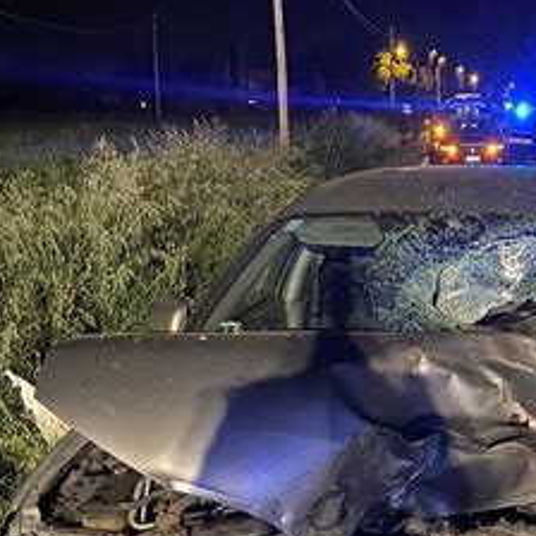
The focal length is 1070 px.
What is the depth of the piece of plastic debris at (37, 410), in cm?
490.4
